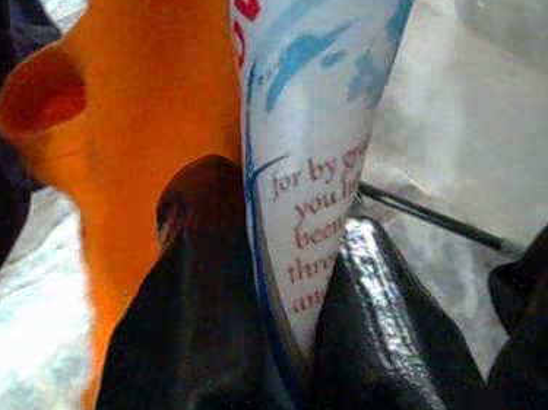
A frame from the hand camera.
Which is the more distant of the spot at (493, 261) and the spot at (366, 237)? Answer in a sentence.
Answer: Between the spot at (493, 261) and the spot at (366, 237), the object deeper in the scene is the spot at (493, 261).
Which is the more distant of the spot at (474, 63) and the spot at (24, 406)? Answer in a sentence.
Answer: Between the spot at (474, 63) and the spot at (24, 406), the object deeper in the scene is the spot at (474, 63).
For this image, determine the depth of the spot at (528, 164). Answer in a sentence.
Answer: The photo places the spot at (528, 164) at a depth of 0.892m.
